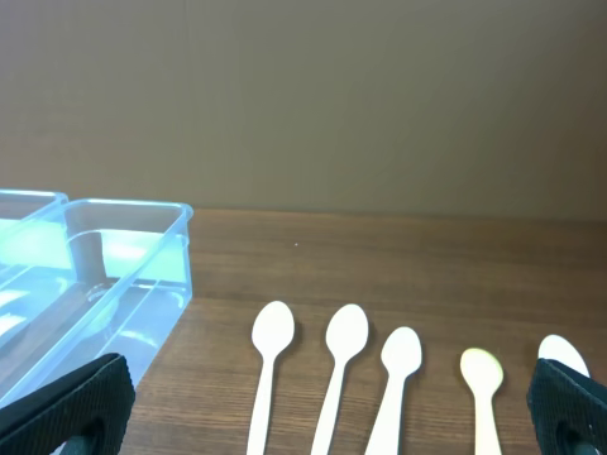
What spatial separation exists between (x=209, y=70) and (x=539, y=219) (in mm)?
533

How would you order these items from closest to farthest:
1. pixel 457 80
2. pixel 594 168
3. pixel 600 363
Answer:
1. pixel 600 363
2. pixel 457 80
3. pixel 594 168

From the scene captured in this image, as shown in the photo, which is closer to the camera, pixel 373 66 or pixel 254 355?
pixel 254 355

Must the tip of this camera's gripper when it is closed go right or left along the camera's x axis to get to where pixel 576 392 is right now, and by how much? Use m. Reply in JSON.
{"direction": "right", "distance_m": 0.046}

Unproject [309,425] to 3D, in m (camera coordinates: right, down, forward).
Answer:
(0.005, 0.143, 0.297)

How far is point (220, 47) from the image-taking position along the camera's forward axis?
0.545 meters

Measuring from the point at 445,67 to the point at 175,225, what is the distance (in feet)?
1.312

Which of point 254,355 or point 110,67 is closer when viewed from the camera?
point 254,355

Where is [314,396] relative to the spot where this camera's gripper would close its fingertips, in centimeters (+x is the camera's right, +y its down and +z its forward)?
(0.3, 9.7, 22.5)

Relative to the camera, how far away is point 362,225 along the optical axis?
59.6 centimetres

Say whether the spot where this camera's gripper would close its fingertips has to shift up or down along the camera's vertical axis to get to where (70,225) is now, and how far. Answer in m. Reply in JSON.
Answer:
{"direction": "up", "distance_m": 0.036}

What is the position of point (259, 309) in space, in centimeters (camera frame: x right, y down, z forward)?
(-4.3, 8.3, 42.2)

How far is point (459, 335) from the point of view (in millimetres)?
379

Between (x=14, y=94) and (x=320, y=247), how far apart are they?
487 millimetres

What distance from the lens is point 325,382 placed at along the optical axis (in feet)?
1.093

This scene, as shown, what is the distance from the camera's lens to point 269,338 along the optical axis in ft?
1.211

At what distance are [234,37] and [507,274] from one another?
455 mm

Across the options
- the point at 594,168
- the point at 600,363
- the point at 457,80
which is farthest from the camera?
the point at 594,168

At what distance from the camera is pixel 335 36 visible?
1.721ft

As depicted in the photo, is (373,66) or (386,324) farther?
(373,66)

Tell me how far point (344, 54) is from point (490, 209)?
316mm

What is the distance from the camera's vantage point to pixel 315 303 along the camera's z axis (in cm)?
42.7

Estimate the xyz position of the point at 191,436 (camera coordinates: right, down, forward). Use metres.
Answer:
(-0.078, 0.147, 0.292)

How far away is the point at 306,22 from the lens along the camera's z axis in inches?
20.49

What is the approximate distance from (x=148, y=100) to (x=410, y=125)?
370 mm

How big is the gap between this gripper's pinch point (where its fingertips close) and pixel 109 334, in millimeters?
240

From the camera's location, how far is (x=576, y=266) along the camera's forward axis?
1.598 ft
